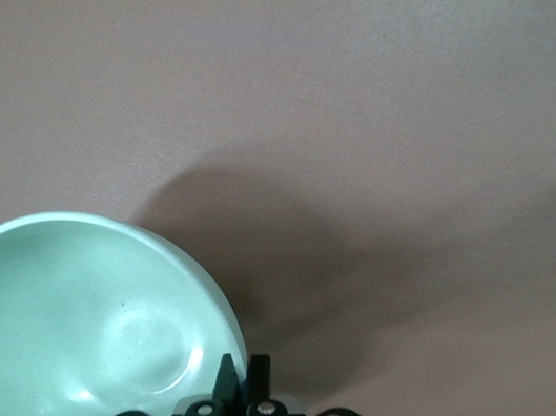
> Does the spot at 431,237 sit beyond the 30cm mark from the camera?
no
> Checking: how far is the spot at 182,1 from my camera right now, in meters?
~0.186m
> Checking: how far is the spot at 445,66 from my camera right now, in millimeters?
~169mm
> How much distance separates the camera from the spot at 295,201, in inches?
~7.6in
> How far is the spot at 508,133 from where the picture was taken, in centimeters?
~16.8cm
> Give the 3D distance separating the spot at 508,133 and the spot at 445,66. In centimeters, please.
~3.8cm
